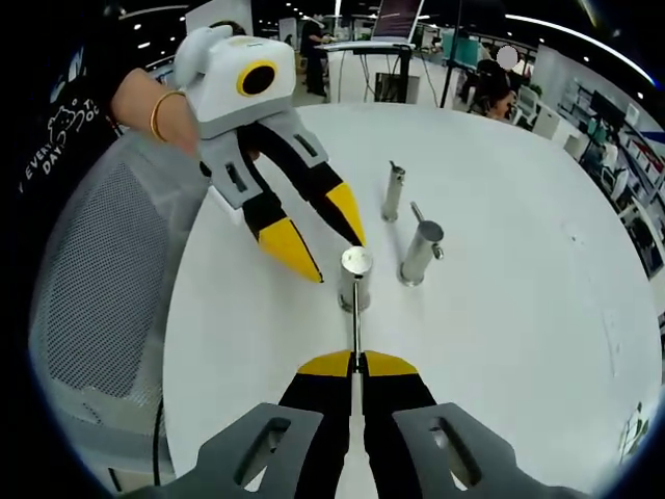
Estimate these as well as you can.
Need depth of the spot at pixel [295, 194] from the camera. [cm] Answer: Around 25.9 cm.
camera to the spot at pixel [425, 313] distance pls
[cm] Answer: Around 17.5 cm.
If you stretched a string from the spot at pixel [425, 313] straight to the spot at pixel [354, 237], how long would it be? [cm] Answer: Around 9.0 cm.
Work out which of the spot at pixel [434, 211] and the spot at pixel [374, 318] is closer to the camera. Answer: The spot at pixel [374, 318].
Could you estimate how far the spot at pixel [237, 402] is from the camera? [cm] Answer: Around 13.1 cm.
